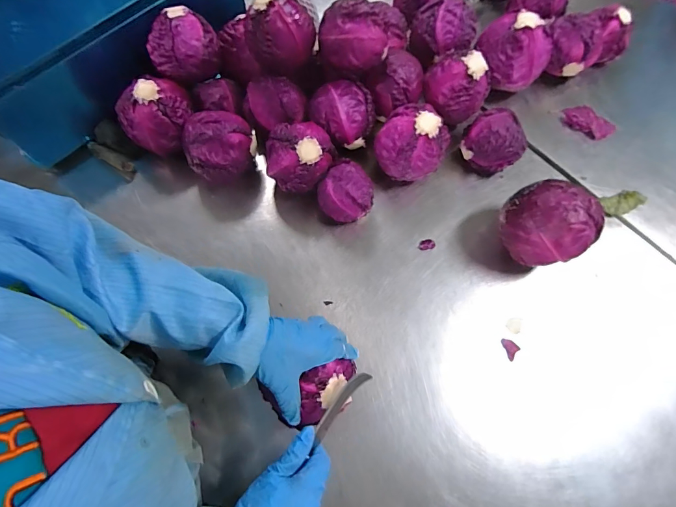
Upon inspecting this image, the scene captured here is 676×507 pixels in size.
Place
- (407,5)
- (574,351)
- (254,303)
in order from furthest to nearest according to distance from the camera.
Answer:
(407,5) > (574,351) > (254,303)

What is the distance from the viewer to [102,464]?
231 mm

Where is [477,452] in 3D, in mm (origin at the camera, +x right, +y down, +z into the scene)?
(200, 286, 526)

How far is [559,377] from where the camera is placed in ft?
1.885

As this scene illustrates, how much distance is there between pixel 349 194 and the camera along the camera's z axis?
0.586 m

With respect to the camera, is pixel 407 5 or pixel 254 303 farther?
pixel 407 5

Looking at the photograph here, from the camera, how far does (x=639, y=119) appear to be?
76.7 cm

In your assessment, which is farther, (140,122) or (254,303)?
(140,122)

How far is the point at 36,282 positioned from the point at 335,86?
0.527 meters

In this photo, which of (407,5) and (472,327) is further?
(407,5)

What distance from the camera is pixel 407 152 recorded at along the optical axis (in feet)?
1.980

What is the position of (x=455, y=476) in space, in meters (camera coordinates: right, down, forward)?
(0.164, 0.313, 0.510)

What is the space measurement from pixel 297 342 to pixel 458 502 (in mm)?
329

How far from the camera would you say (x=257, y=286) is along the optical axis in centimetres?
40.0

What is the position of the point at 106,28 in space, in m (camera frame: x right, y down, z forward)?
(-0.370, -0.357, 0.585)

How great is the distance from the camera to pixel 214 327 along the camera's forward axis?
0.374 m

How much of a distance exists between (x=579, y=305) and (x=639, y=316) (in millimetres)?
100

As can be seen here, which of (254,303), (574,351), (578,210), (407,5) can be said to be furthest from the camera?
(407,5)

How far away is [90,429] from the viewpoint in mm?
244

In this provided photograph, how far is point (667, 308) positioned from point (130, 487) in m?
0.783

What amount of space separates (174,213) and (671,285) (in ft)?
2.813

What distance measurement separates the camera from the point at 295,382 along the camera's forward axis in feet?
1.345

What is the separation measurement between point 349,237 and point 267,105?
0.883 ft
